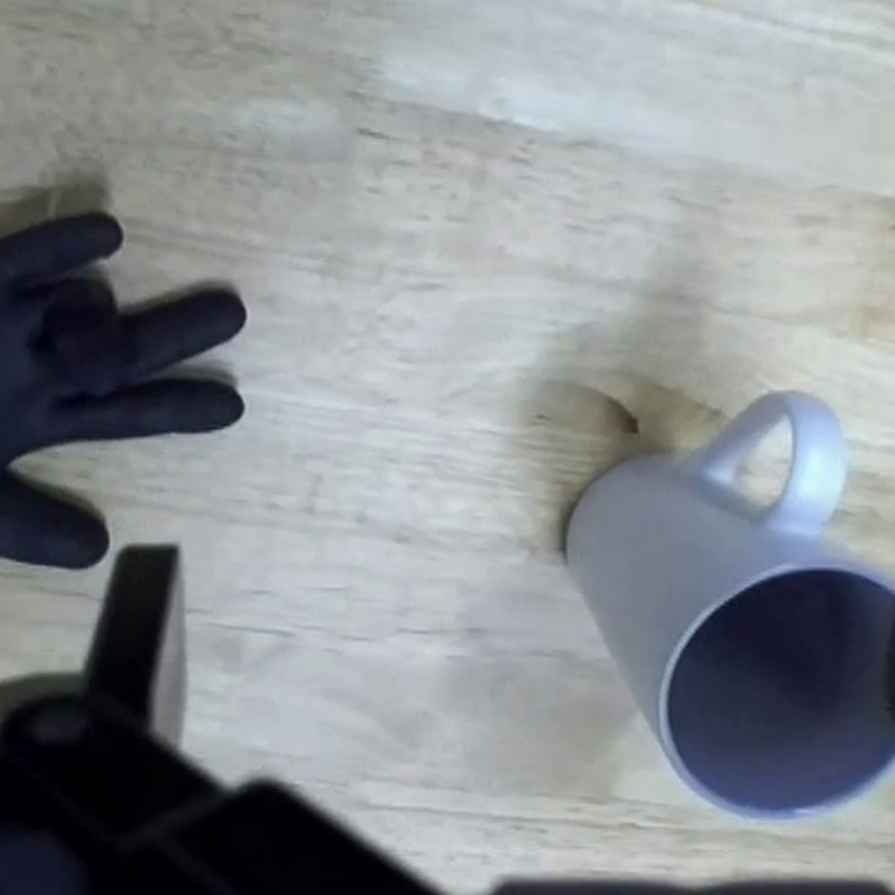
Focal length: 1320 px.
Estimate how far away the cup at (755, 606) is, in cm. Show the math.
Physical size ~ 12.4 cm
Opposite edges: (686, 457), (846, 800)
Size in pixels = sqrt((846 - 686)**2 + (800 - 457)**2) = 378 px
Distance from the camera = focal length * physical size / size in pixels = 1320 * 12.4 / 378 = 43.3 cm
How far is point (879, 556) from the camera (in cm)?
51.8
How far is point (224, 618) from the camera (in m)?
0.505
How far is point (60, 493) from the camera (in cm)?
48.5
